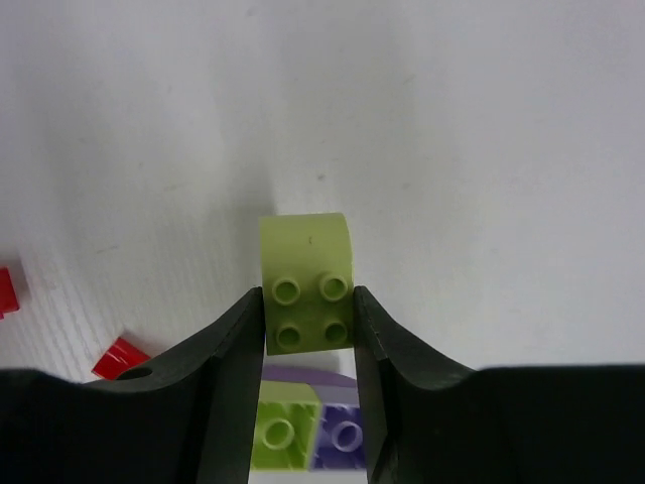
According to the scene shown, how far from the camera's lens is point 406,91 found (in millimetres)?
215

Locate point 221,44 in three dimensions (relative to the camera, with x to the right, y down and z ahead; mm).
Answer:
(-48, -93, 184)

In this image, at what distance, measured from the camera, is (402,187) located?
219 millimetres

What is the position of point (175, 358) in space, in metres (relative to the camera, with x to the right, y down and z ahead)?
(-0.031, 0.024, 0.083)

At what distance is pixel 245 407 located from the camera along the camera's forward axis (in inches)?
4.07

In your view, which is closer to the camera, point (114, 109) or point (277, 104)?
point (114, 109)

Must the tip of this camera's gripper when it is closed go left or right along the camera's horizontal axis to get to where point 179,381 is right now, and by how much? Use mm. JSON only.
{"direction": "left", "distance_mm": 19}

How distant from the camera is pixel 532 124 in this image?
242 mm

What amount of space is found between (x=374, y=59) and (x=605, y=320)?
23.6 cm

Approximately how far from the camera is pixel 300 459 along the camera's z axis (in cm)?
16.9

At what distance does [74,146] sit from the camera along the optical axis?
0.17 m

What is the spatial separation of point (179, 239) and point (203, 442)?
5.20 inches

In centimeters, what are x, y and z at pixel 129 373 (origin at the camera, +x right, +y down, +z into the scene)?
(-3.7, 2.4, 7.5)

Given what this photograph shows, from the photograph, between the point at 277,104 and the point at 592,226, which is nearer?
the point at 277,104

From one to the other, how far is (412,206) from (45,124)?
178 mm

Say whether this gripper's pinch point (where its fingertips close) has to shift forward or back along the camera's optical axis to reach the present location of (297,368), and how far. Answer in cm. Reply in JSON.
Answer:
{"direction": "forward", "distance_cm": 5.8}

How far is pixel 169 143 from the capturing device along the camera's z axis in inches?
7.14

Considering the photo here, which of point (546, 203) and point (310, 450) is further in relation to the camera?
point (546, 203)

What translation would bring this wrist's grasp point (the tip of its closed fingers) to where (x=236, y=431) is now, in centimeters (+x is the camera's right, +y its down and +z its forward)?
(-1.5, 2.4, -5.6)

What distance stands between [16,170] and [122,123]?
46 millimetres

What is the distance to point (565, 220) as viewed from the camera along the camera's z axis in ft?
0.84

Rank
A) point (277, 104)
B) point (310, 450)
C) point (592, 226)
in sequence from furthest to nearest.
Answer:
1. point (592, 226)
2. point (277, 104)
3. point (310, 450)

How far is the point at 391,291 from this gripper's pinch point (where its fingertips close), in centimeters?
8.5

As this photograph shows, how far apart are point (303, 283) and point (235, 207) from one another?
7.5 cm

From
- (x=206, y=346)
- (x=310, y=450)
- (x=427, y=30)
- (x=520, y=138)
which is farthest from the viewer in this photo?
(x=520, y=138)

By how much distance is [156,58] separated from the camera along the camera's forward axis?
0.18m

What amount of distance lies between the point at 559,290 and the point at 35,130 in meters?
0.30
